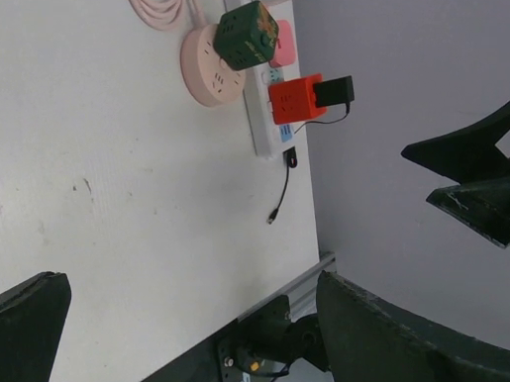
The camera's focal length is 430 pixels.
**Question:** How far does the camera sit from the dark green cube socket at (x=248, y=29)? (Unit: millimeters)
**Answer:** Around 511 mm.

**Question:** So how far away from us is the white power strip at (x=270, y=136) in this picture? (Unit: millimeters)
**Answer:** Looks like 648 mm.

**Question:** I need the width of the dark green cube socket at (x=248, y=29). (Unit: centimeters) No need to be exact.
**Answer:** Just about 8 cm.

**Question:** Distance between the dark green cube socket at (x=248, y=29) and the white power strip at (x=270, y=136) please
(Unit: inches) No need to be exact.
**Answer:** The distance is about 7 in.

